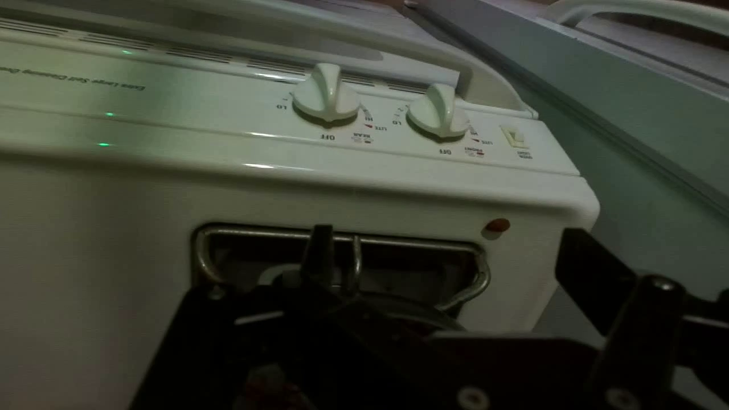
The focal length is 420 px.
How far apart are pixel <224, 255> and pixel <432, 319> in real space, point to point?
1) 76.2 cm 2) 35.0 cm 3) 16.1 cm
3
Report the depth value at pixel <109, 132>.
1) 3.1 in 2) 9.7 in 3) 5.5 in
2
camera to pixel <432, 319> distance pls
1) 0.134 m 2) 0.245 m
2
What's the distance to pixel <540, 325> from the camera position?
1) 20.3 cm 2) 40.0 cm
2
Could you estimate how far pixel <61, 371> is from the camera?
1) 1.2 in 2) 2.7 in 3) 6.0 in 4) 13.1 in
4
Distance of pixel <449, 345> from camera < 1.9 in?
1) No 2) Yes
1
